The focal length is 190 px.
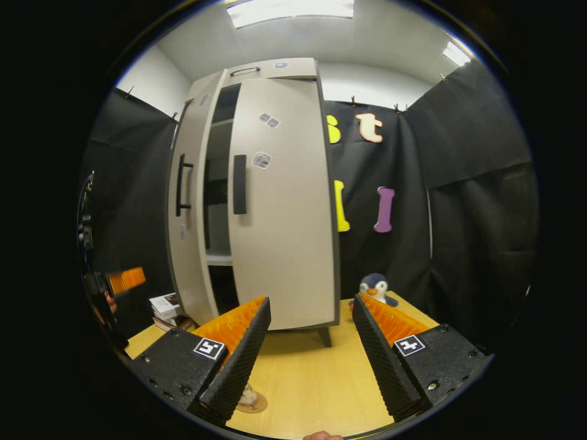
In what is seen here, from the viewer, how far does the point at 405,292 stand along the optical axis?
3.050 ft

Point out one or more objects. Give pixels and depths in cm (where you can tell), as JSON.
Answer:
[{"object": "cabinet", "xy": [253, 195], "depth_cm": 35.8}, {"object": "coaster", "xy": [257, 404]}, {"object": "toy penguin", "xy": [376, 287], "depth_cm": 46.5}]

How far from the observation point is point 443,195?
76.9 cm

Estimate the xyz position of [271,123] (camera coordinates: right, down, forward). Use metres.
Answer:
(-0.055, -0.253, 0.366)

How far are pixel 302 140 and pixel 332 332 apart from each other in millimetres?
655

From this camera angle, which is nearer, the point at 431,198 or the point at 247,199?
the point at 247,199

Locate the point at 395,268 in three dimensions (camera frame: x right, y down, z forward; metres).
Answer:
(0.605, 0.319, 0.944)

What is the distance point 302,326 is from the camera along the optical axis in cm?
35.9

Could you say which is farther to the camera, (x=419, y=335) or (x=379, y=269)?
(x=379, y=269)

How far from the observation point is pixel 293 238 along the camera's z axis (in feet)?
1.203

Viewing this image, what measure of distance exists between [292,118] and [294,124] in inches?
0.91

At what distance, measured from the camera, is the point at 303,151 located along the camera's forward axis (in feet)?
1.226

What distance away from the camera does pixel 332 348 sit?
41.0cm

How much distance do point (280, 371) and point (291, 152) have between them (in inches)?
23.83

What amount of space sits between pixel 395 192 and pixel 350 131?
0.496 meters

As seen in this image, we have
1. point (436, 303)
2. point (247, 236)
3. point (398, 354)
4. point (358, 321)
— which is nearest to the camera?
point (398, 354)

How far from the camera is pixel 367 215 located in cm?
94.8

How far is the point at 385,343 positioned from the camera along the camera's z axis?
0.065m
